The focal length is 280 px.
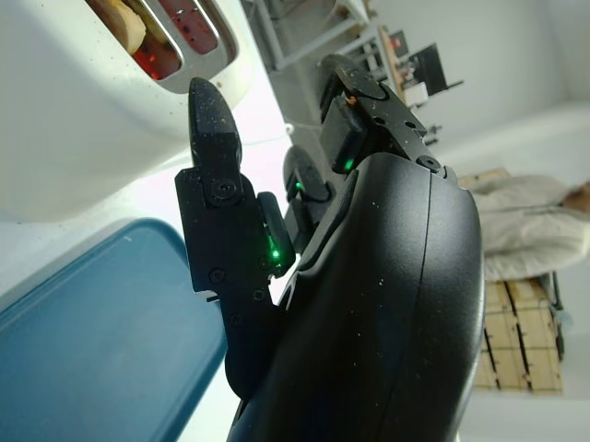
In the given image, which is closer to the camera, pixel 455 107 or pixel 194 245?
pixel 194 245

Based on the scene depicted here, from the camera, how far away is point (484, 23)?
2825 mm

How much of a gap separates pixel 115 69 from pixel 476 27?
394.7 cm

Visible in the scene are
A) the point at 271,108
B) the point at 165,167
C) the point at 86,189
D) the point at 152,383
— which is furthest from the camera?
the point at 271,108

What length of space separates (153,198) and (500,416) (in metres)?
4.026

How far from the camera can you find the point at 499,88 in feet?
9.760

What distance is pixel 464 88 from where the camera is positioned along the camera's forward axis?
3038mm

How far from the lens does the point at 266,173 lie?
0.456 meters

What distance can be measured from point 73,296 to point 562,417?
406.4 cm

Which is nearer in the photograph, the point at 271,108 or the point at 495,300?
the point at 271,108

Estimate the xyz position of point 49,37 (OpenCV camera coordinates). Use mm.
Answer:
(-75, -57, 86)

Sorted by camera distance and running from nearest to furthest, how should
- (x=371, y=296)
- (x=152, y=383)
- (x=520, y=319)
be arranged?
(x=371, y=296), (x=152, y=383), (x=520, y=319)

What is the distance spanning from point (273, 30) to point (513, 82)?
2.675m

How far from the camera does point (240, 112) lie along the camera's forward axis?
1.395 ft

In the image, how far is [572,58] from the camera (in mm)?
2693

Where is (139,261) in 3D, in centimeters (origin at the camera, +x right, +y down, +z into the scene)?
(-12.0, 3.7, 22.9)

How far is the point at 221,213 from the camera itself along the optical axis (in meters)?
0.078

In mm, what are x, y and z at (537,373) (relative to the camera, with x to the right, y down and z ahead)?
(2595, 1614, 2749)

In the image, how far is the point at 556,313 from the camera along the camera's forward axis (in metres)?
2.712

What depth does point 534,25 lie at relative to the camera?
273.8cm

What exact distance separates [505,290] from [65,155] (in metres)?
3.696

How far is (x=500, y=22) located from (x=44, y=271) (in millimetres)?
4097

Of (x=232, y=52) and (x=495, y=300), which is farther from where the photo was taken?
(x=495, y=300)
